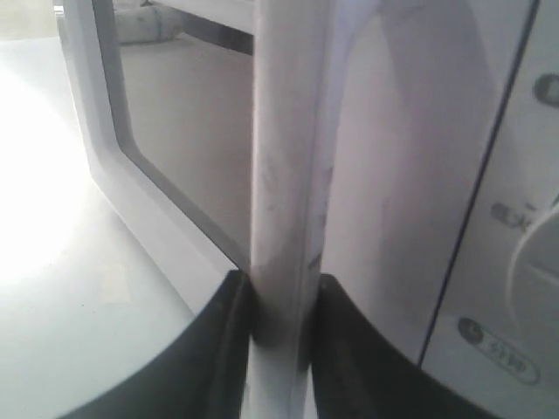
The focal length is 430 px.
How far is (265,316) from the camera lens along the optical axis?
10.3cm

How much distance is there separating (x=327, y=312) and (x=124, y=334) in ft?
0.69

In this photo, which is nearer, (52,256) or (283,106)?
(283,106)

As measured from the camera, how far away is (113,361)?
25.1 cm

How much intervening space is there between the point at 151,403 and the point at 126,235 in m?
0.31

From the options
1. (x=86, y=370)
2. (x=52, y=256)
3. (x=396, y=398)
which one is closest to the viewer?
(x=396, y=398)

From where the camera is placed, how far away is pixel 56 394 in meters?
0.23

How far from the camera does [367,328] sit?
0.289 feet

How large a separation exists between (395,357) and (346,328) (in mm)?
12

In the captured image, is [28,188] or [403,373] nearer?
[403,373]

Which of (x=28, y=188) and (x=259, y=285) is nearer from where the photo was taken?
(x=259, y=285)

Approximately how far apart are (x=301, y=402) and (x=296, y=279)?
4.0 centimetres

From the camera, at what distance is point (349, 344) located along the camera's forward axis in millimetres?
81

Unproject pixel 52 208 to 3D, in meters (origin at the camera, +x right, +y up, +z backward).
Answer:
(-0.198, -0.015, -0.381)

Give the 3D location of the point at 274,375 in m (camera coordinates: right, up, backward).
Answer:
(-0.001, -0.046, -0.108)

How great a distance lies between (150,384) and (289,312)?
0.133ft

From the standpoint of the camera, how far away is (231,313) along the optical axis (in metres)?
0.09

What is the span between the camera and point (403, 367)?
7.5cm

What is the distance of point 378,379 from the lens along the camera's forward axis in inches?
2.75

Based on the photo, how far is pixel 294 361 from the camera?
0.350 feet

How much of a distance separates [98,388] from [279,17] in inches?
9.17

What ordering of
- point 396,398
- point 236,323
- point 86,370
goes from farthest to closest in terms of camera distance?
point 86,370, point 236,323, point 396,398

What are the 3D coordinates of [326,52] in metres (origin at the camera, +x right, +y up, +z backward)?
(0.009, 0.025, -0.078)
